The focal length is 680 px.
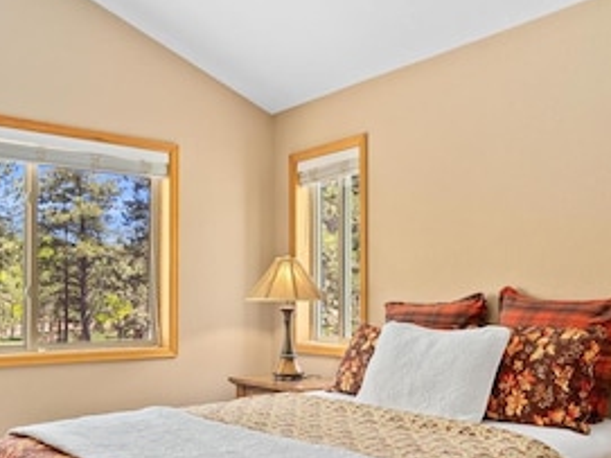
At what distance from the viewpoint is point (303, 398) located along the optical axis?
283 centimetres

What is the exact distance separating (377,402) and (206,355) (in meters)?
1.64

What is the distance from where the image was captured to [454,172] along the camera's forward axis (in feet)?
11.0

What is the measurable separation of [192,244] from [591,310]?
2311mm

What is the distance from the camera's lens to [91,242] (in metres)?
3.81

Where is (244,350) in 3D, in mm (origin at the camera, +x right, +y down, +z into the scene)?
(-388, 786, 4268)

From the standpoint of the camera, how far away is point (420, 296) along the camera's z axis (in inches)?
136

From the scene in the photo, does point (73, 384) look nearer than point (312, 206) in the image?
Yes

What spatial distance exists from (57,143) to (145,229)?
69 centimetres

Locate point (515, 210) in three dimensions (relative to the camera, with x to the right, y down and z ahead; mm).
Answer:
(941, -69, 3084)

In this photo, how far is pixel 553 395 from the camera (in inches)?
93.0

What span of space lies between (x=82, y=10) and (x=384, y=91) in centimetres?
165

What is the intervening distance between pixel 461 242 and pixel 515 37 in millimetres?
945

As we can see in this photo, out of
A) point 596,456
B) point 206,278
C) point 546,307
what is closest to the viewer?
point 596,456

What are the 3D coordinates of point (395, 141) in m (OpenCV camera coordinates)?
(0.48, -0.45, 3.69)

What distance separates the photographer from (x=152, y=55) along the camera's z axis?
13.1 feet

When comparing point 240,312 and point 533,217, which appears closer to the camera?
point 533,217

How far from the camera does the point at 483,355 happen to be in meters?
2.56

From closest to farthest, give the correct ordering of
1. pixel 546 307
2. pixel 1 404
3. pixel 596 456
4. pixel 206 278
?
pixel 596 456 → pixel 546 307 → pixel 1 404 → pixel 206 278

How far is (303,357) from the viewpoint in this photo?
163 inches

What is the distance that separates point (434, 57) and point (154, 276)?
1.97 m

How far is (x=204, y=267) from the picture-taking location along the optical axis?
4.12 m

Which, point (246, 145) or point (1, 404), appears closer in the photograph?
point (1, 404)
